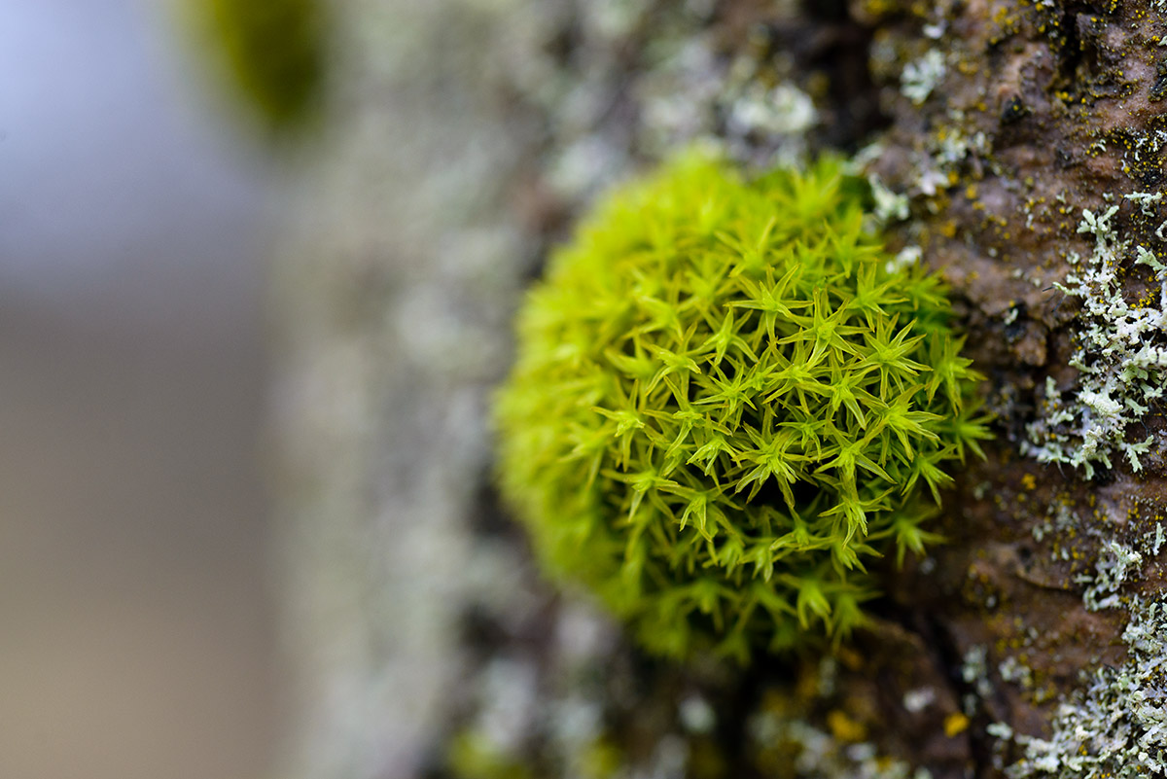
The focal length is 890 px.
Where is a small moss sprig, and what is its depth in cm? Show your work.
Pixel: (730, 406)
Edges: (682, 655), (780, 171)
Size in pixels = sqrt((780 - 682)**2 + (655 - 171)**2) = 494 px
Real size ~ 2.6 cm
Distance from the camera = focal length * real size / size in pixels = 890 * 2.6 / 494 = 4.7 cm
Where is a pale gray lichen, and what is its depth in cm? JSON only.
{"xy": [1109, 576], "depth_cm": 4.5}
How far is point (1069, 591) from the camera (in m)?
0.05
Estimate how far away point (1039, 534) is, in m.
0.05
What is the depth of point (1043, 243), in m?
0.05
